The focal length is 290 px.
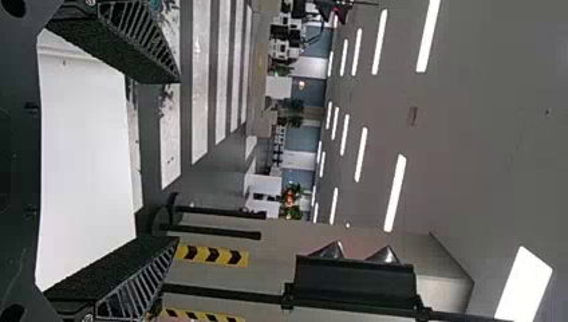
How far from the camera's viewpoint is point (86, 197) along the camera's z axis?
1.532 feet

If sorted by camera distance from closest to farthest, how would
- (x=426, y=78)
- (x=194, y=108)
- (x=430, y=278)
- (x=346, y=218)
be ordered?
(x=430, y=278)
(x=194, y=108)
(x=426, y=78)
(x=346, y=218)

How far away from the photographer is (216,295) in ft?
5.417

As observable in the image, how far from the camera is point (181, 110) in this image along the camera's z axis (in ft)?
9.036

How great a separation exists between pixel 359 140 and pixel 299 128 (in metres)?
5.479

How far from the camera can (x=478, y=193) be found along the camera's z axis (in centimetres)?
245.1

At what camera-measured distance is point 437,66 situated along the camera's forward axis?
3.407 meters

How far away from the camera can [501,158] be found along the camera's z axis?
2.224 meters

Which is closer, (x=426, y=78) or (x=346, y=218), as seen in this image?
(x=426, y=78)

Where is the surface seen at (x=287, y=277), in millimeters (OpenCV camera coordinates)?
(27, 1001, 2473)

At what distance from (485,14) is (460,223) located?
1921 millimetres

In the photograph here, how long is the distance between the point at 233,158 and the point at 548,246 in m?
4.570

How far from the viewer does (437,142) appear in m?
3.245

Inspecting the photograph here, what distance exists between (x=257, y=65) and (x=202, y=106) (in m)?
3.829

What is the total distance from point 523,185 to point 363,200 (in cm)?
405.1

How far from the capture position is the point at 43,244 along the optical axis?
39.1cm

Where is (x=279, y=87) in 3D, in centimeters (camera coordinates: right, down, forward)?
(-14.6, -213.6, 865.5)

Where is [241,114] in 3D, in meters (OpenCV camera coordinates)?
(-0.855, -0.907, 5.870)

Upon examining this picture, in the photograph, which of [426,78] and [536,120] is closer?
[536,120]

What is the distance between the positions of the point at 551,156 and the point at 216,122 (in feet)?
11.326

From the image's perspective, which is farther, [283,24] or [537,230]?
[283,24]

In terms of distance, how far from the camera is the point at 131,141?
1.952 m

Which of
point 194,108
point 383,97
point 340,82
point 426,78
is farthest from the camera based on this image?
point 340,82
